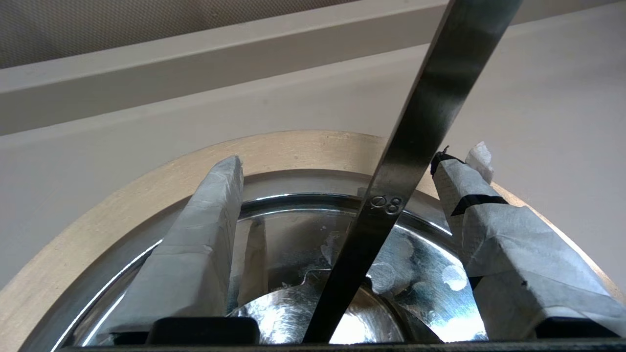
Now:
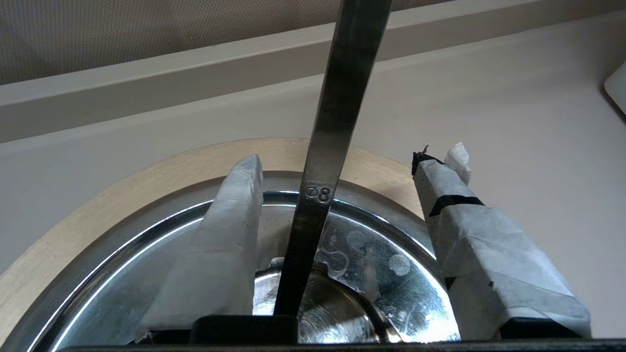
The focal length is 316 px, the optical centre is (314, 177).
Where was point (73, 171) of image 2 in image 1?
[84, 166]
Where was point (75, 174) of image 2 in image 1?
[86, 170]
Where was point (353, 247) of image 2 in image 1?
[401, 258]
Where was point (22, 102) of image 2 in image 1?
[26, 88]
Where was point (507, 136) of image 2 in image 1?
[576, 130]
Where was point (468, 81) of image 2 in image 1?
[528, 67]
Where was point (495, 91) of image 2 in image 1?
[559, 79]
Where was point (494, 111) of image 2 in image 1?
[559, 101]
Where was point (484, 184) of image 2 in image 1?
[551, 187]
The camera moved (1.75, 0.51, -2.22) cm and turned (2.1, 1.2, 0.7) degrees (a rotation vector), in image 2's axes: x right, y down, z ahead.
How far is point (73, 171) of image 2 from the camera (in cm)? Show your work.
Match in image 1: (84, 166)
Lens distortion: small
Without the rotation = (84, 166) rotated by (-2.1, -1.2, -0.7) degrees = (74, 180)
Shift in y = 180 - 171 = 9 px, too small to triangulate
Depth by eye ≈ 18.0 cm
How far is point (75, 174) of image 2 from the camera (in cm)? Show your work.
Match in image 1: (86, 170)
Lens distortion: small
Without the rotation = (86, 170) rotated by (-2.1, -1.2, -0.7) degrees = (76, 184)
Shift in y = 184 - 174 = 10 px
Pixels from centre = 184 - 177 = 7 px
Depth = (focal length * move down - pixels from centre * move ahead) / shift = (316 * 0.51 - 7 * (-2.22)) / 10 = (161.16 - (-15.54)) / 10 = 176.7 / 10 = 17.7 cm
